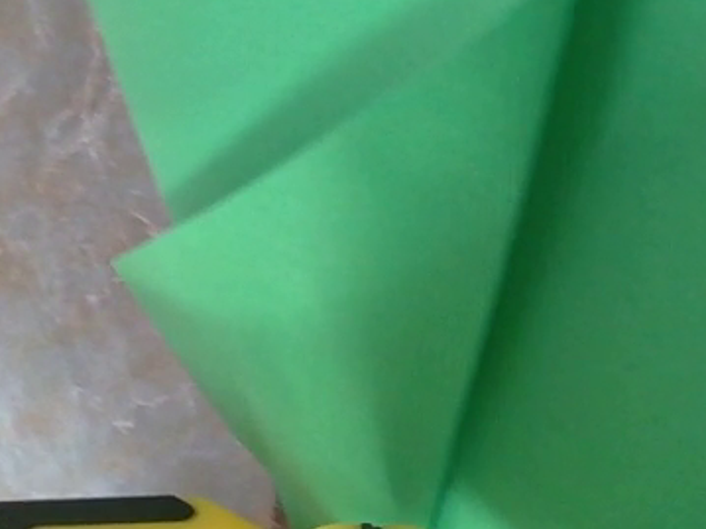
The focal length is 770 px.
In three-dimensional space, how far apart are the spot at pixel (x=583, y=370) and the spot at pixel (x=50, y=189)? Answer in a sentence.
The distance is about 13.9 centimeters.
From the spot at pixel (x=195, y=406), how far is the spot at pixel (x=101, y=22)? Answer in a sentence.
That's roughly 7.5 centimeters.
Find the distance between the spot at pixel (x=50, y=189) and the camera. Tell me briefly.
Roughly 17.9 centimeters.
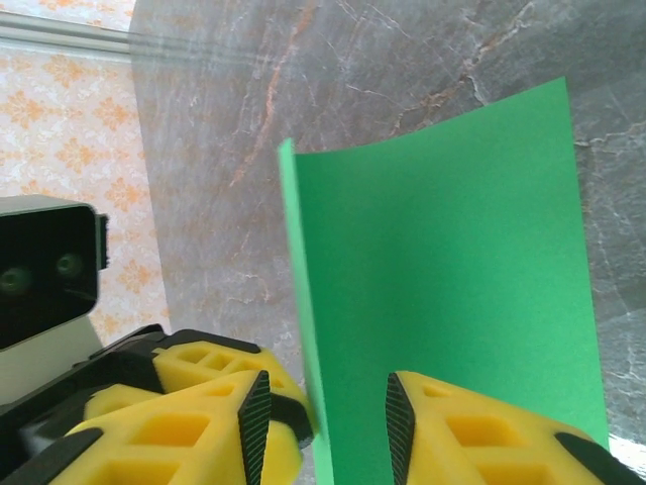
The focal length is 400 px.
In three-dimensional space, how far apart are the spot at pixel (x=466, y=234) and the spot at pixel (x=456, y=379)? Answer in a sentence.
The distance is about 5.6 centimeters.
From the spot at pixel (x=199, y=286), how far is the spot at pixel (x=226, y=58)? Answer in a sentence.
That's roughly 25.9 centimeters.
Find the distance between the spot at pixel (x=118, y=285) and the camera. Tell me briefly.
Roughly 66.3 centimeters.
